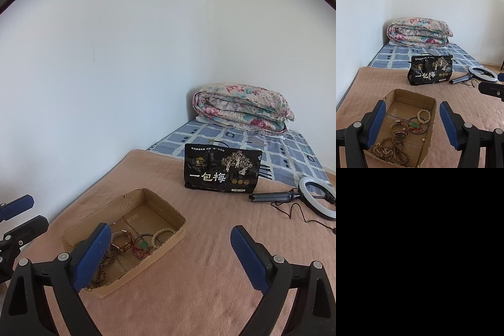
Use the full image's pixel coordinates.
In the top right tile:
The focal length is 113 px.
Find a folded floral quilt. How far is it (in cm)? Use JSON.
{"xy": [419, 32], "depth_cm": 118.5}
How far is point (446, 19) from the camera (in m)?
1.540
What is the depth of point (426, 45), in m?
1.253
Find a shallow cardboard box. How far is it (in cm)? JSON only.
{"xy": [430, 105], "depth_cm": 40.5}
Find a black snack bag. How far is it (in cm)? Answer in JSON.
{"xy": [430, 72], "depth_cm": 56.9}
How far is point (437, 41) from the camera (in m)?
1.241
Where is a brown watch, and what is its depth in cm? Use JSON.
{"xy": [398, 128], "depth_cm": 33.5}
